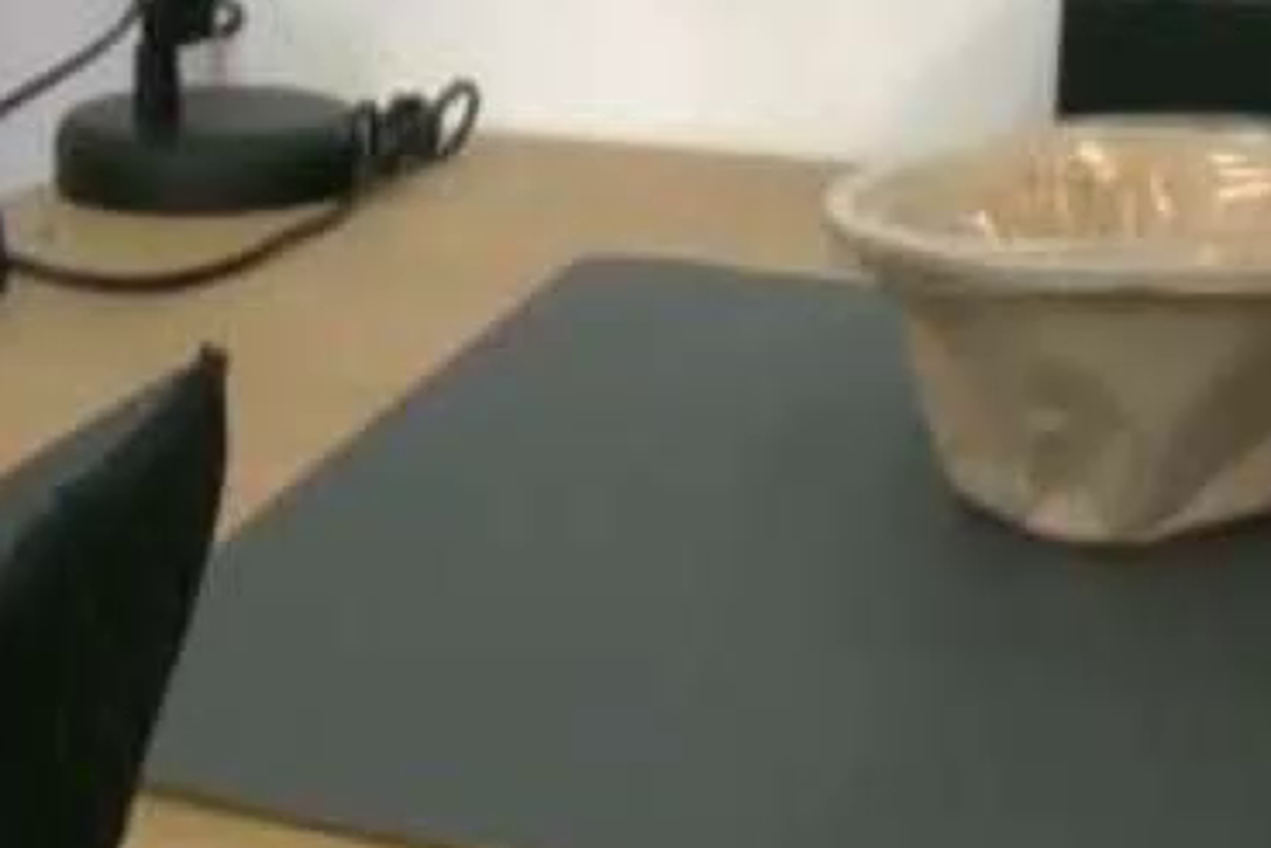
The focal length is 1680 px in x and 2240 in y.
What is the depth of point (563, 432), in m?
0.521
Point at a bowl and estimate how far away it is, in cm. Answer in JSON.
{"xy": [1179, 325], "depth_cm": 40.5}
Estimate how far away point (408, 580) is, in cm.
43.2
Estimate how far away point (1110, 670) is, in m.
0.397
